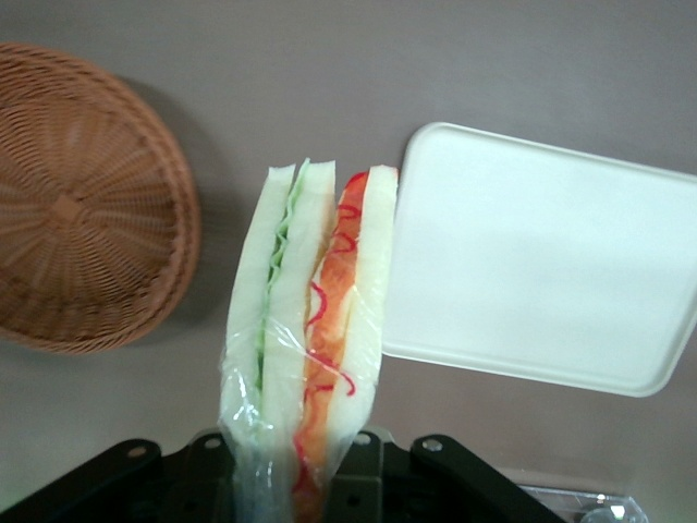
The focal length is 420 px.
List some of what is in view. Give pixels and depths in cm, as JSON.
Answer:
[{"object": "basket", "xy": [87, 202], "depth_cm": 43.2}, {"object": "sandwich", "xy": [310, 327], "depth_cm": 12.1}]

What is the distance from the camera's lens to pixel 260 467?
10.6 cm

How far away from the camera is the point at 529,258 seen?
47.6 centimetres

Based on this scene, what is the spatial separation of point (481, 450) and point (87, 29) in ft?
2.139

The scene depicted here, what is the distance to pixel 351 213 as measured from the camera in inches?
5.69

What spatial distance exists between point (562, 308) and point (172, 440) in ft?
1.684

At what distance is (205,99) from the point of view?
16.68 inches

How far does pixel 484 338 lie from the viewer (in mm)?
505

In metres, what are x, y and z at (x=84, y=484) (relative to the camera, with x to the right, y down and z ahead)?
(-0.062, 0.050, 0.097)

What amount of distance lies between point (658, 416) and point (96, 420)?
72.0 cm

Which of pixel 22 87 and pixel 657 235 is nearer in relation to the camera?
pixel 22 87

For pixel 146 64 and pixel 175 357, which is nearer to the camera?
pixel 146 64

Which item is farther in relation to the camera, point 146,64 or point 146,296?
point 146,296

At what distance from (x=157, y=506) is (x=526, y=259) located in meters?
0.455

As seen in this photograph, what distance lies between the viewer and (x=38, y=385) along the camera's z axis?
20.31 inches

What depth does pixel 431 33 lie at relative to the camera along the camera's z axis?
40.9 cm

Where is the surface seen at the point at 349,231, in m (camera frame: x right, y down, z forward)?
(-0.001, -0.012, 0.140)

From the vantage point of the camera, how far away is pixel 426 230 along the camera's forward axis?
46.3 centimetres
